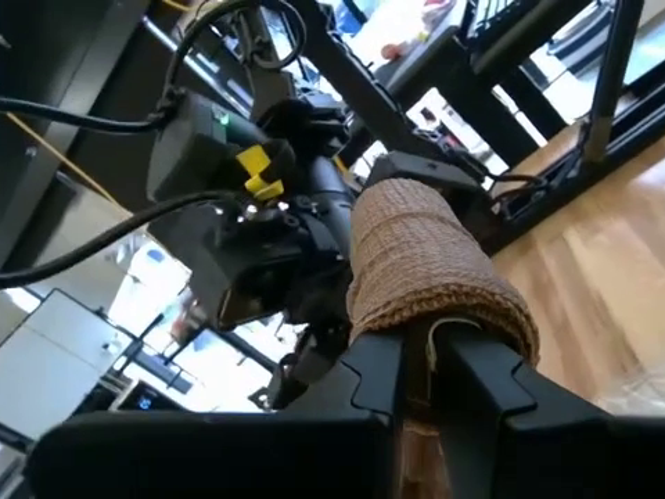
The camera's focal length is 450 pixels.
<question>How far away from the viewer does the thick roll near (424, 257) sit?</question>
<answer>0.3 feet</answer>
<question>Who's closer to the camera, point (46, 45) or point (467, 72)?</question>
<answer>point (467, 72)</answer>
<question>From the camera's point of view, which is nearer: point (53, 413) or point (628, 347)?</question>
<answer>point (628, 347)</answer>
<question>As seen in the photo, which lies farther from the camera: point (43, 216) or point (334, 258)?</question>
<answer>point (43, 216)</answer>
